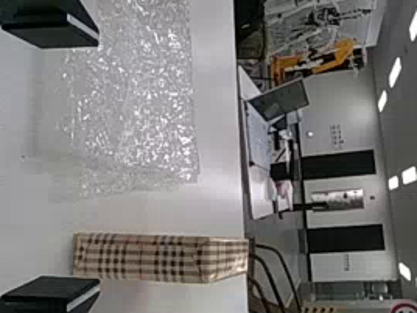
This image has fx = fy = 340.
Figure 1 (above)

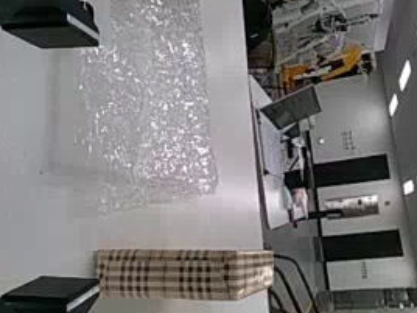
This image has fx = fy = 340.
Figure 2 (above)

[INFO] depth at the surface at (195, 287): 21 cm
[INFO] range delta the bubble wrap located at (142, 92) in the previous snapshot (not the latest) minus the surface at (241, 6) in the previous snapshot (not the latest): -115 cm
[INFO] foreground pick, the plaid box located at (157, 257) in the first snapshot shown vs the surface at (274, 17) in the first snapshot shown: the plaid box located at (157, 257) in the first snapshot shown
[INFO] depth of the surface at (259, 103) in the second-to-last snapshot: 135 cm
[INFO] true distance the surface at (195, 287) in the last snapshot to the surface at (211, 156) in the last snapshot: 22 cm
